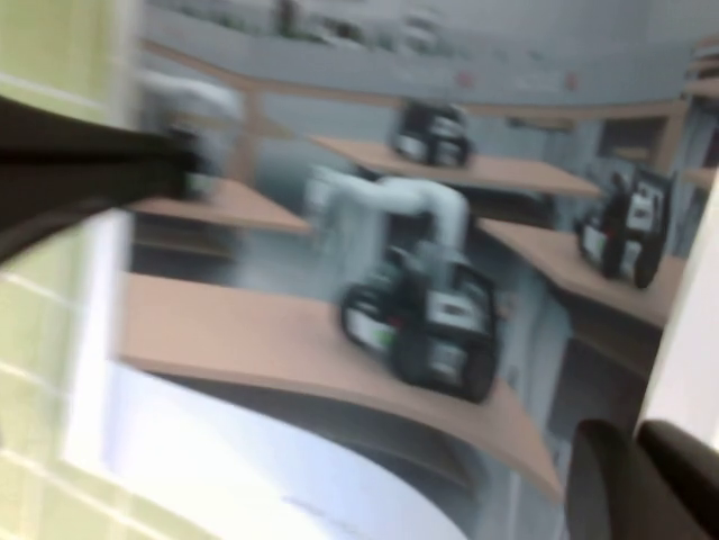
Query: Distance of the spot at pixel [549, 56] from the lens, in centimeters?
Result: 18.6
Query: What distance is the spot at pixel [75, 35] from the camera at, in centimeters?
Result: 25.8
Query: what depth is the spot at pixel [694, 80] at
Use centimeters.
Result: 17.5
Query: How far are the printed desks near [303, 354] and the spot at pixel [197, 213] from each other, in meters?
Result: 0.061
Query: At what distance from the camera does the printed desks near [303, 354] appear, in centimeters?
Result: 22.6
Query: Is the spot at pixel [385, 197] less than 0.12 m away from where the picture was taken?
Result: No
